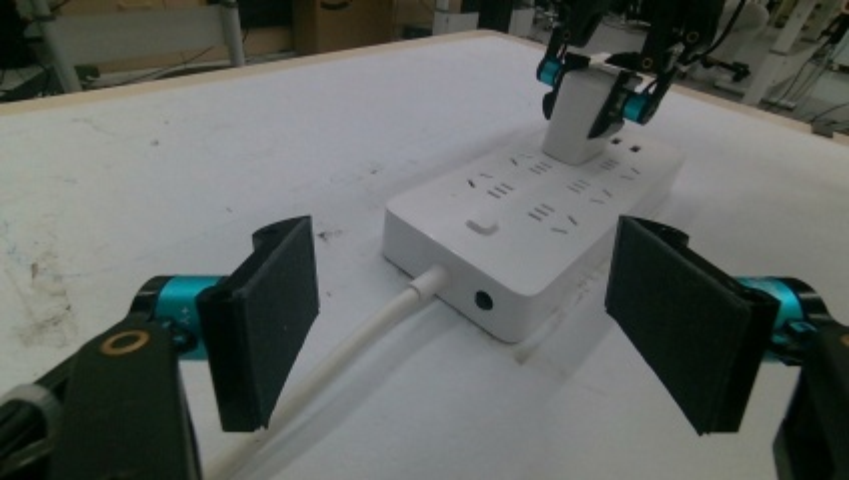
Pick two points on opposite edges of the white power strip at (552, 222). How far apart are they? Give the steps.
Actual size ≈ 9.1 cm
Endpoints: (483, 156), (597, 265)
Size in the image = √((597 - 483)² + (265 - 156)²) = 158 px
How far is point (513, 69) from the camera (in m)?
0.542
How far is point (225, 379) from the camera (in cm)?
7.1
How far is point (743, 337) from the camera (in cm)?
6.7
